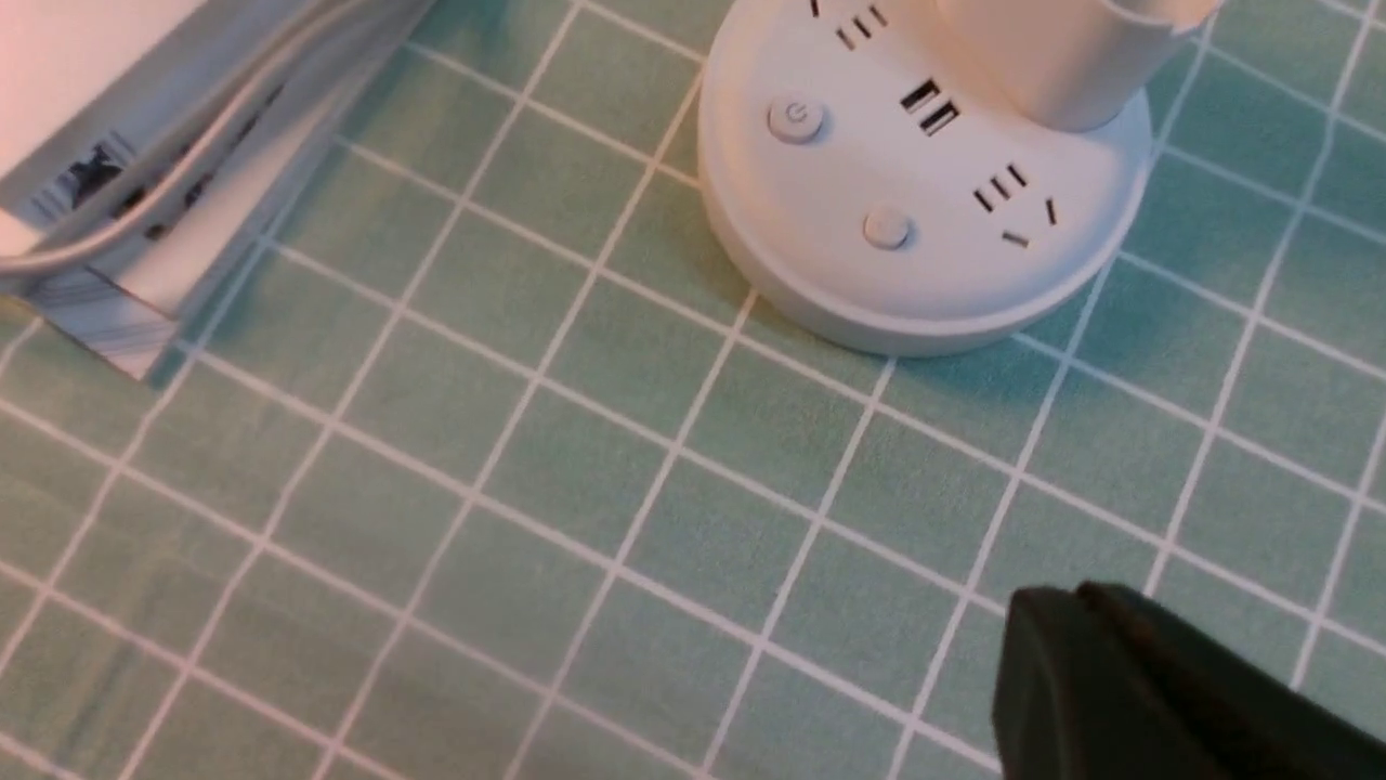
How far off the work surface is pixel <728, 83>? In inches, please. 1.1 inches
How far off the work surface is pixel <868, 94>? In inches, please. 1.2 inches
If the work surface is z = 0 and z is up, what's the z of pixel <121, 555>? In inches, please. 0.0 inches
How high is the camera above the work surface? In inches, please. 11.4 inches
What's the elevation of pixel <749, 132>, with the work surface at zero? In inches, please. 1.2 inches
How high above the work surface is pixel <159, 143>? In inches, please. 0.9 inches
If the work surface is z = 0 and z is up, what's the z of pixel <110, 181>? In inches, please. 0.9 inches
